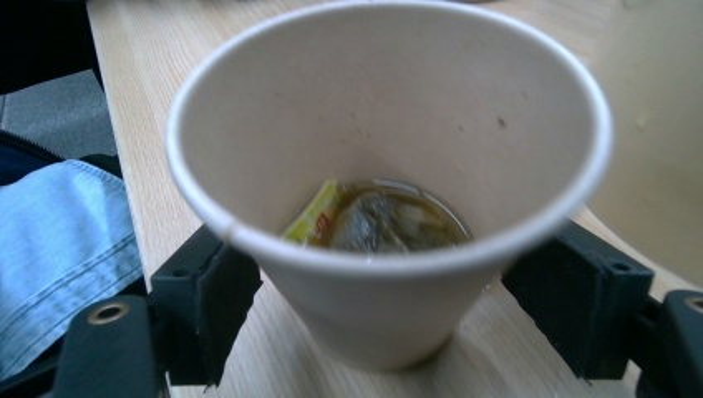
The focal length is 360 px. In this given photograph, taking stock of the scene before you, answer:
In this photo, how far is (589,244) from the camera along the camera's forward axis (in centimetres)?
7.0

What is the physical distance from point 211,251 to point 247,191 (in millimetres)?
14

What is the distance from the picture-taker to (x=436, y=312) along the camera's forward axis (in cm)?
6.0

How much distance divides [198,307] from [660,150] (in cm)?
13.4

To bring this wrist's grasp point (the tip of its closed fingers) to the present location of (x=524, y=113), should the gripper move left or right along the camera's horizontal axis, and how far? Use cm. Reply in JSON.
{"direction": "right", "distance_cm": 3.0}

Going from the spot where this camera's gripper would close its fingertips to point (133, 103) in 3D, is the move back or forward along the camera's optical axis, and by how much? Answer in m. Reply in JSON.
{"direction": "forward", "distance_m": 0.098}

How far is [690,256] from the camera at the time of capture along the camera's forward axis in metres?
0.117

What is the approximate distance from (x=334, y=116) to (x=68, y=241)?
0.735 ft

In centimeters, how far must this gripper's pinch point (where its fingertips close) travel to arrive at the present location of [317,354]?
4.7

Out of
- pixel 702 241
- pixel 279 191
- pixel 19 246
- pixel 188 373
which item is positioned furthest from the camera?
pixel 19 246

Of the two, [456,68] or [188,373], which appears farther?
[456,68]

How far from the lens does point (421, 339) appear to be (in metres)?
0.083

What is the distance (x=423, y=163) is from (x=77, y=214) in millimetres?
256

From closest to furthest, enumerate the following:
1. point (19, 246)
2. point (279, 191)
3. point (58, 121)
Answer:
1. point (279, 191)
2. point (19, 246)
3. point (58, 121)

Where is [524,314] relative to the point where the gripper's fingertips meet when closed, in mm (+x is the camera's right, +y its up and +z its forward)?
(48, -32, 6)

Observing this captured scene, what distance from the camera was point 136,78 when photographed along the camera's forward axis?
22.9 cm

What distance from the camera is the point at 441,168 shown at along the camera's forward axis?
3.70 inches

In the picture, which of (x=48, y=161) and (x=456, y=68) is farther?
(x=48, y=161)

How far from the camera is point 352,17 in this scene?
0.089m

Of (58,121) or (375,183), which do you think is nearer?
(375,183)

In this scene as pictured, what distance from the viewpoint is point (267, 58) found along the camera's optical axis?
8.5cm

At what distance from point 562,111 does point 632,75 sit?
0.231ft

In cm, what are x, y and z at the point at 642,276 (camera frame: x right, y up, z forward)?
(5.0, -1.3, 6.1)

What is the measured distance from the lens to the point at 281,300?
0.414 feet

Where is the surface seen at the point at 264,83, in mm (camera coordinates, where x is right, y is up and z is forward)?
(-21, 28, 87)

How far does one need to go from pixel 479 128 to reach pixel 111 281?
0.229m

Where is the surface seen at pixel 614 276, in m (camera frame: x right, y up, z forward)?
(0.045, -0.013, 0.061)
